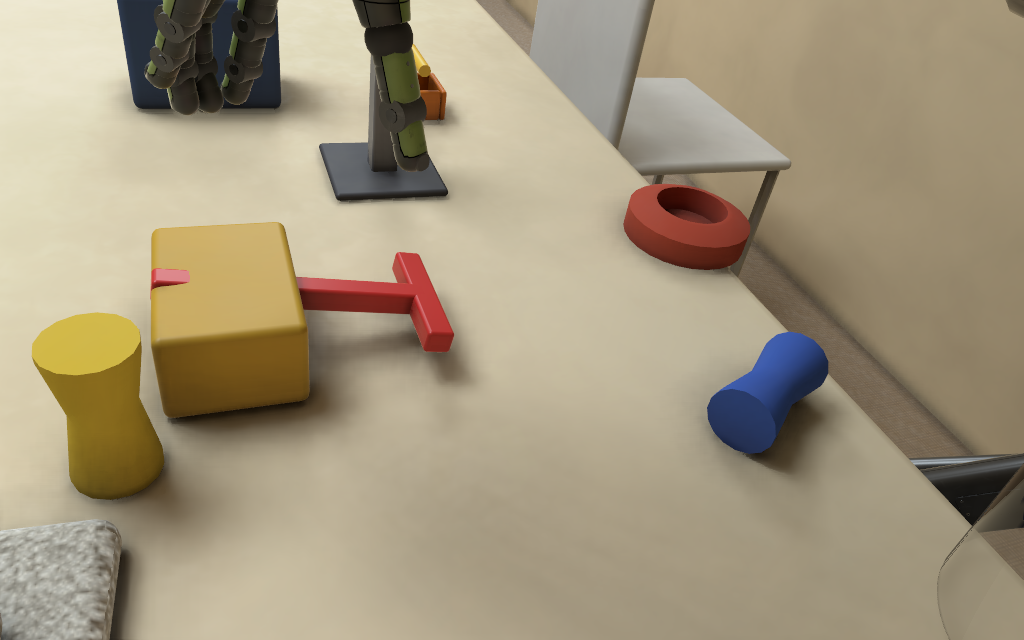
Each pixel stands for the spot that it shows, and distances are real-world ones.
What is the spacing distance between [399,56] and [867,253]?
1.782m

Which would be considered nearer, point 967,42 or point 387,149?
point 387,149

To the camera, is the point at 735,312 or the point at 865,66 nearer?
the point at 735,312

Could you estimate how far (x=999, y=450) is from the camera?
160.5 centimetres

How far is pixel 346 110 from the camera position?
0.881m

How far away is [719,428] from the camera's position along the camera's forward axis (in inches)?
21.12

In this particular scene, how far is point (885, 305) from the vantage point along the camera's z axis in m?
1.844

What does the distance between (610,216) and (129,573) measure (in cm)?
53.4

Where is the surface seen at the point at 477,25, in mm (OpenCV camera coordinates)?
(-54, -459, 1194)

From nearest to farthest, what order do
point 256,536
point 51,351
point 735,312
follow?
point 51,351 < point 256,536 < point 735,312

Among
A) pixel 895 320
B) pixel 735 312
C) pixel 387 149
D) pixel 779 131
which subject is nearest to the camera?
pixel 735 312

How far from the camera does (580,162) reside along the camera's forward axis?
0.862 metres

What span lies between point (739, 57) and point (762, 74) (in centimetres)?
12.1

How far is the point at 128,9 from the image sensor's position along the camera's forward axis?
2.442ft

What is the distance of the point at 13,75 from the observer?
830mm

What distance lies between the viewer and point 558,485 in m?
0.487

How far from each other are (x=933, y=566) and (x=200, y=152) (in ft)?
2.330

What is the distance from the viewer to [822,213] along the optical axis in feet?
6.579

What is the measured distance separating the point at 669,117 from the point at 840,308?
0.706m

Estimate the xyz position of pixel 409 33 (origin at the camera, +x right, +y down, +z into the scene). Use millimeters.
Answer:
(-47, -133, 355)

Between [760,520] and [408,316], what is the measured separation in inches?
11.60

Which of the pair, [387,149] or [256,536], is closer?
[256,536]

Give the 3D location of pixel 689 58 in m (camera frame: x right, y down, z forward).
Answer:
(0.574, -0.846, 2.480)
